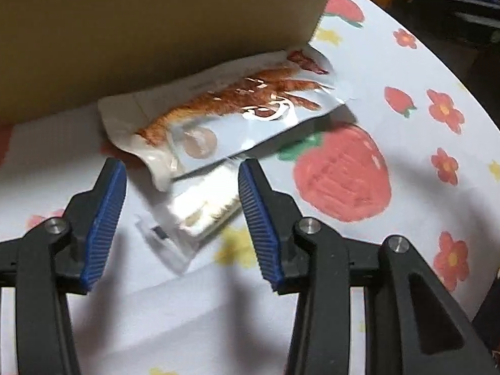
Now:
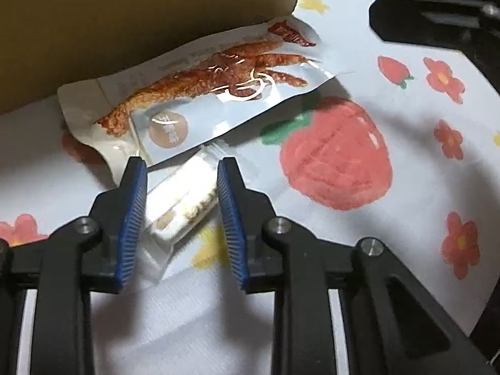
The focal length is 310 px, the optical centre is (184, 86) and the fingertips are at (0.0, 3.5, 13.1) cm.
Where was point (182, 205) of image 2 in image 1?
[208, 207]
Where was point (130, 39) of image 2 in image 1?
[166, 60]
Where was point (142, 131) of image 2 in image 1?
[177, 143]
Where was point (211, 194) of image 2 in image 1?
[234, 199]
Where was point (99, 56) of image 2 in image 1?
[134, 72]
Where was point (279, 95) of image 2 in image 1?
[296, 117]
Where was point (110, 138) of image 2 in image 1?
[149, 148]
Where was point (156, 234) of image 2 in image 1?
[185, 230]
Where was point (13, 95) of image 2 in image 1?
[54, 102]
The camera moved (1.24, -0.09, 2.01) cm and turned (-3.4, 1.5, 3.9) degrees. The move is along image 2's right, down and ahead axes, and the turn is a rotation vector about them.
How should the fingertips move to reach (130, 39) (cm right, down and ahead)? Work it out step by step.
Match in image 1: (166, 60)
Lens distortion: small
With the camera's turn undone = (166, 60) rotated by (3.4, -1.5, -3.9) degrees = (155, 43)
Parallax in x = 155 - 130 = 25 px
Pixels from centre = 155 - 184 = -29 px
Depth = (focal length * move right - pixels from centre * move ahead) / parallax = (310 * 1.24 - (-29) * 2.01) / 25 = (384.4 - (-58.29)) / 25 = 442.69 / 25 = 17.7 cm
Right of the camera = (x - centre x) * depth / focal length = (130 - 184) * 17.7 / 310 = -3.1 cm
Down from the camera = (y - centre y) * depth / focal length = (39 - 86) * 17.7 / 310 = -2.7 cm
Offset = (right, down, depth) - fingertips = (-3.1, -2.7, 17.7) - (0.0, 3.5, 13.1) = (-3.1, -6.2, 4.6) cm
Between the fingers? no
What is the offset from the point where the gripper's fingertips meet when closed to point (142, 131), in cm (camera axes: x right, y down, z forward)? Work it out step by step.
Match in image 1: (177, 143)
Lens distortion: small
With the camera's turn undone = (177, 143) rotated by (3.4, -1.5, -3.9) degrees = (172, 125)
Parallax in x = 172 - 142 = 30 px
Pixels from centre = 172 - 184 = -12 px
Depth = (focal length * move right - pixels from centre * move ahead) / parallax = (310 * 1.24 - (-12) * 2.01) / 30 = (384.4 - (-24.12)) / 30 = 408.52 / 30 = 13.6 cm
Right of the camera = (x - centre x) * depth / focal length = (142 - 184) * 13.6 / 310 = -1.8 cm
Down from the camera = (y - centre y) * depth / focal length = (131 - 86) * 13.6 / 310 = 2.0 cm
Offset = (right, down, depth) - fingertips = (-1.8, 2.0, 13.6) - (0.0, 3.5, 13.1) = (-1.8, -1.5, 0.5) cm
Between the fingers? maybe
